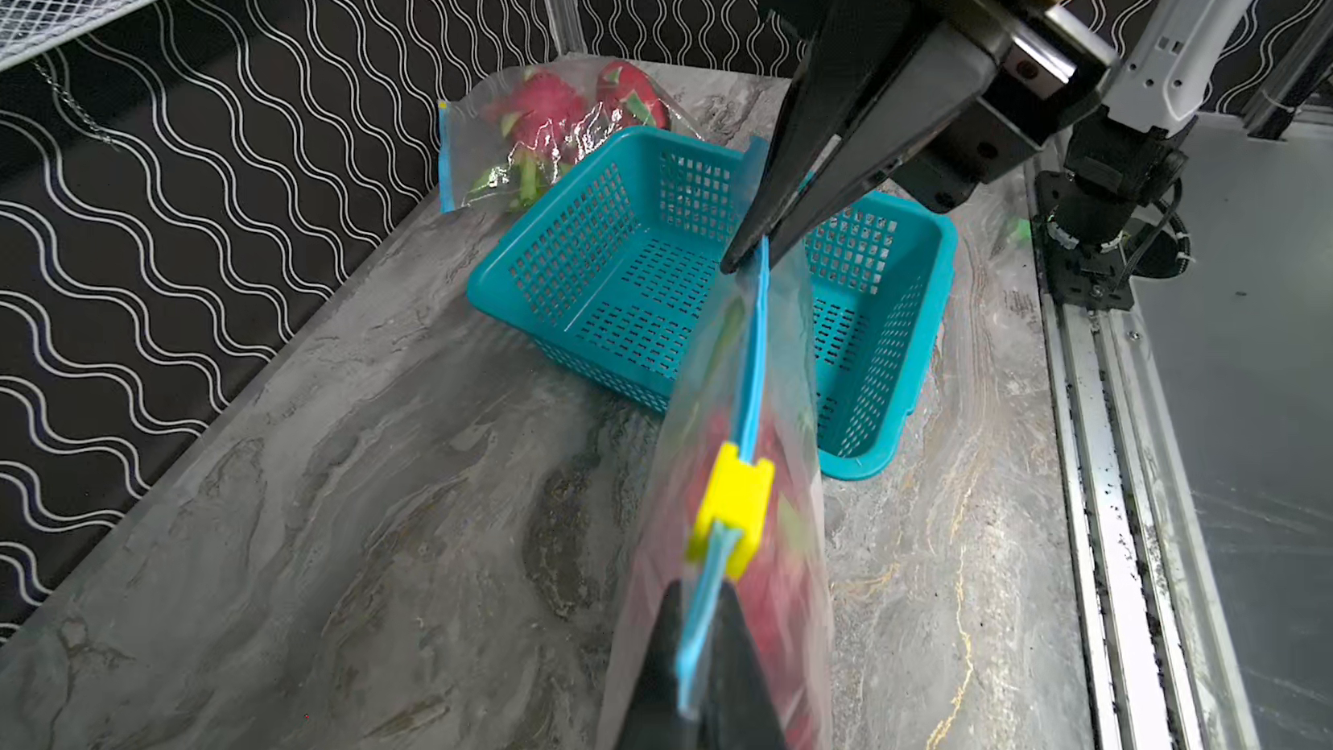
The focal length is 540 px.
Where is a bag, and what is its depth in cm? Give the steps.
Position in the image: (536, 116)
Edges: (438, 171), (653, 82)
Span in the image = sqrt((653 - 438)^2 + (171 - 82)^2) = 233 px
Real span: about 26.7 cm
Distance = focal length * real span / span in the image = 540 * 26.7 / 233 = 61.9 cm
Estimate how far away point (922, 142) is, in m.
0.14
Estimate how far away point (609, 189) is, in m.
0.56
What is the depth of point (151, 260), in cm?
45.2
